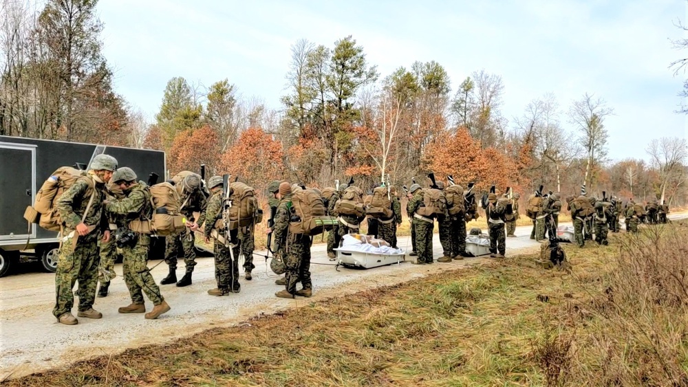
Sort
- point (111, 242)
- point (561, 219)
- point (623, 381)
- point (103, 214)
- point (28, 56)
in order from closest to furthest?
point (623, 381) < point (103, 214) < point (111, 242) < point (28, 56) < point (561, 219)

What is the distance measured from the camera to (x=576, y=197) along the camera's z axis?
675 inches

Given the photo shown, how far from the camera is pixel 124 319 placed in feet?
21.2

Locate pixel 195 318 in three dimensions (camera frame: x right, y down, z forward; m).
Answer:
(-2.18, 1.84, 6.57)

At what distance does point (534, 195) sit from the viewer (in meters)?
18.9

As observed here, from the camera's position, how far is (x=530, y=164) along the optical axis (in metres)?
48.3

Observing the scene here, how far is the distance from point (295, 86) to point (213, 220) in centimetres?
3152

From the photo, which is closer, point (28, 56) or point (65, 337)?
point (65, 337)

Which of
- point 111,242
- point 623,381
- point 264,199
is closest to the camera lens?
point 623,381

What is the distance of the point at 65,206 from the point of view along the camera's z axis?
19.7 feet

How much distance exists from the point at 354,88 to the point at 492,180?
45.3ft

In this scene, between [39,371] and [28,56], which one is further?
[28,56]

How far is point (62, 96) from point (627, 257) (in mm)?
22431

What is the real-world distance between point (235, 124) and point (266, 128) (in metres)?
3.24

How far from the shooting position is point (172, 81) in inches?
1950

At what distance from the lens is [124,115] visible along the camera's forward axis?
3114 cm

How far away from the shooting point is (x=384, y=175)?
115 ft

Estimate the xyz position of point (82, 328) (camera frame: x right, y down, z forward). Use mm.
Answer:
(-3497, 1810, 5969)

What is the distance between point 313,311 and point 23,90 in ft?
61.8

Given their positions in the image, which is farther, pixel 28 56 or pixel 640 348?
pixel 28 56

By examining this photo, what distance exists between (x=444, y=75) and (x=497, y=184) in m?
13.9

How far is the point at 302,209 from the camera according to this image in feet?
25.9

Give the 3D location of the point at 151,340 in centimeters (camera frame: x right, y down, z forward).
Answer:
(-238, 182, 553)
